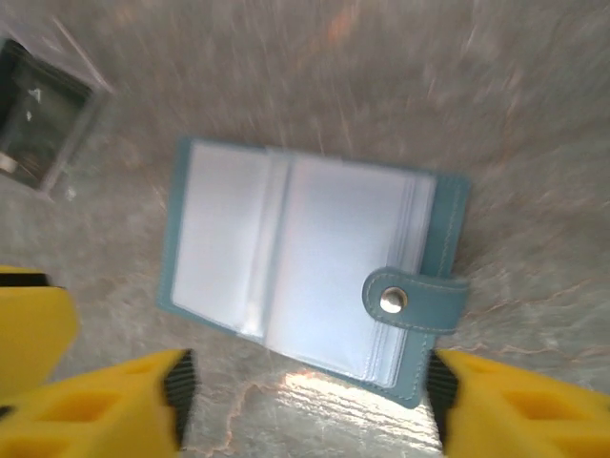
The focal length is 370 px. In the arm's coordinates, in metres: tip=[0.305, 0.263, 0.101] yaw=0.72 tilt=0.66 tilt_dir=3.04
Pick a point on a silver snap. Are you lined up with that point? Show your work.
Silver snap: pixel (395, 300)
Going straight down, the gripper lands at: (377, 319)
Offset right in the picture ~ 0.007 m
Offset up in the picture ~ 0.008 m
Picture right, in the arm's axes = (cos(yaw), sin(yaw)) = (cos(0.72), sin(0.72)) = (0.752, 0.659)
Picture up, in the arm's axes = (-sin(yaw), cos(yaw)) = (-0.659, 0.752)
Move = offset right * picture right + offset up * picture up = 0.007 * (0.752, 0.659) + 0.008 * (-0.659, 0.752) = (0.000, 0.011) m
Goal = tip + move = (0.305, 0.263) + (0.000, 0.011) = (0.305, 0.274) m
Length of the move = sqrt(0.000**2 + 0.011**2) = 0.011 m
Lined up (within 0.02 m)? 0.011 < 0.02, so yes
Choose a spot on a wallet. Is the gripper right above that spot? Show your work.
Wallet: pixel (312, 257)
Going straight down, the gripper lands at: (377, 319)
Offset right in the picture ~ -0.039 m
Offset up in the picture ~ 0.021 m
Picture right, in the arm's axes = (cos(yaw), sin(yaw)) = (cos(0.72), sin(0.72)) = (0.752, 0.659)
Picture up, in the arm's axes = (-sin(yaw), cos(yaw)) = (-0.659, 0.752)
Move = offset right * picture right + offset up * picture up = -0.039 * (0.752, 0.659) + 0.021 * (-0.659, 0.752) = (-0.043, -0.010) m
Goal = tip + move = (0.305, 0.263) + (-0.043, -0.010) = (0.262, 0.253) m
Length of the move = sqrt((-0.043)**2 + (-0.010)**2) = 0.044 m
Lined up (within 0.02 m)? 0.044 >= 0.02, so no
